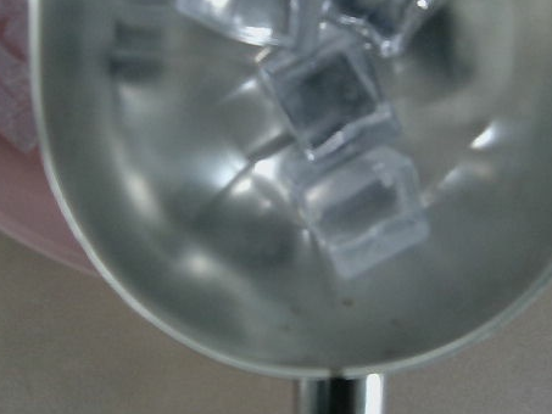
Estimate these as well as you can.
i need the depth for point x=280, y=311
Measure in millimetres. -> 105 mm
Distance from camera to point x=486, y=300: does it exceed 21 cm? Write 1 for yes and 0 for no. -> 0
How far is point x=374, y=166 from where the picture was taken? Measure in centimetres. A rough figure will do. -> 11 cm
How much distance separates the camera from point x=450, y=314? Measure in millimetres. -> 104 mm
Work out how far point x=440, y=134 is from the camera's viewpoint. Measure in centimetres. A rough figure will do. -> 11 cm
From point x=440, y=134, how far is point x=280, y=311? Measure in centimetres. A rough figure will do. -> 5 cm
